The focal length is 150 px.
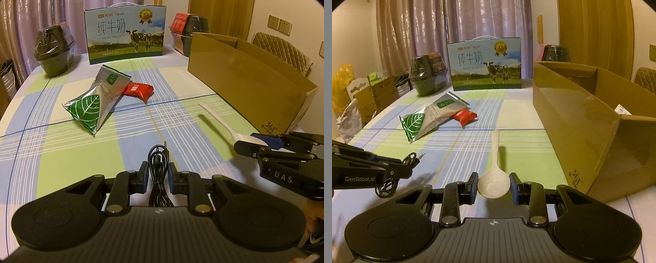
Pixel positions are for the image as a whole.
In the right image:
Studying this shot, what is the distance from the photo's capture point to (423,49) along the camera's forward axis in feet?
4.24

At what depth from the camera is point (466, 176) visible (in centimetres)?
22.7

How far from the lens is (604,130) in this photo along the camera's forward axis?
4.15 inches

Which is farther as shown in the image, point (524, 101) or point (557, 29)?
point (557, 29)

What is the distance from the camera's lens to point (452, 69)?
53.3 centimetres

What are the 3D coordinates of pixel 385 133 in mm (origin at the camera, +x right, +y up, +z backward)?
(-313, 18, -360)

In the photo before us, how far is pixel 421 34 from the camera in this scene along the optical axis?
119.2cm

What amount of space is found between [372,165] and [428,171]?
129 millimetres

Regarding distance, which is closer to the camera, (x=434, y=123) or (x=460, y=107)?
(x=434, y=123)

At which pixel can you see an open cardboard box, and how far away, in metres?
(585, 121), 0.139 metres

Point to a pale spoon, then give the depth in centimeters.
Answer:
[493,182], 13.7 centimeters

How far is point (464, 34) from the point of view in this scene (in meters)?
1.20

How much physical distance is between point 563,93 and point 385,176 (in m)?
0.24

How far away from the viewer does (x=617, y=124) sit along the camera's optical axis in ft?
0.29

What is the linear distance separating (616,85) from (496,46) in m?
0.41

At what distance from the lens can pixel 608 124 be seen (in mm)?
99

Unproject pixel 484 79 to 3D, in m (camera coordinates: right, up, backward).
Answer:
(-0.034, 0.229, -0.546)

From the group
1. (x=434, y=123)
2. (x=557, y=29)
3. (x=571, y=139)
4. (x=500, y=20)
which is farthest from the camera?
(x=500, y=20)

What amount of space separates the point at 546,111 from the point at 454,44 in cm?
42.9
